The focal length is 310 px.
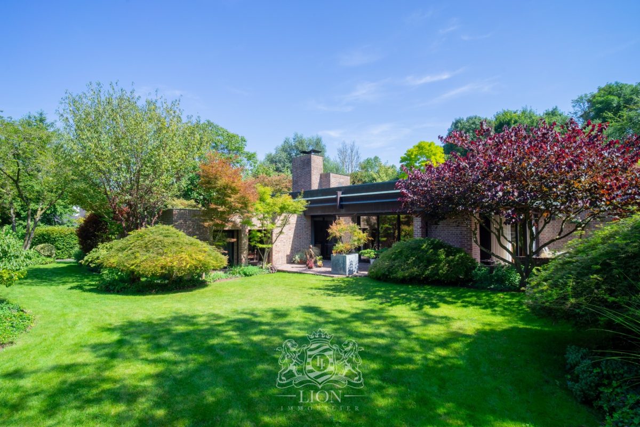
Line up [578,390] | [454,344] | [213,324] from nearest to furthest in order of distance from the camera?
[578,390], [454,344], [213,324]

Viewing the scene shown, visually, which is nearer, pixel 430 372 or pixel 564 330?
pixel 430 372

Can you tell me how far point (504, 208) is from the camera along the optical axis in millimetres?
8062

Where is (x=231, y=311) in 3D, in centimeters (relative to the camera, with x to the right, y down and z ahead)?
(-208, 229, 727)

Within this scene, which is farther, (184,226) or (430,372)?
(184,226)

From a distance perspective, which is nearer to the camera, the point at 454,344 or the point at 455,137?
the point at 454,344

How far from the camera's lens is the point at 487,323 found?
20.1ft

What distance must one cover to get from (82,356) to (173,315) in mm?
2203

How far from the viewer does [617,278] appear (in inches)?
149

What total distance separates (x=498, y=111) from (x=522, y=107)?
2.47 meters

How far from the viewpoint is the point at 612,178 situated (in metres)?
6.79

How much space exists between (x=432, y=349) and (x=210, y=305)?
5.48 m

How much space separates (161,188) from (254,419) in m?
10.4

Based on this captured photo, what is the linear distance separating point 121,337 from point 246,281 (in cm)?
620

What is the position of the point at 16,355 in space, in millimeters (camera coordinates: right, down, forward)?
(-4698, 2198, 4801)

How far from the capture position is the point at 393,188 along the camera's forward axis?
516 inches

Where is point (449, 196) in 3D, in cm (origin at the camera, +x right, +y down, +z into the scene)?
(368, -48, 880)

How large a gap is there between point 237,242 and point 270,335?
381 inches

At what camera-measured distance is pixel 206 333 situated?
5676 millimetres

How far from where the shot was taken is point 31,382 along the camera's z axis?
157 inches

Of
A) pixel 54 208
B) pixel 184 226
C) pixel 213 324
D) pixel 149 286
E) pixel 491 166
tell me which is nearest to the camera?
pixel 213 324

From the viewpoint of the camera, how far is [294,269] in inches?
544

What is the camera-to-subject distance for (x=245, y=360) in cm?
453
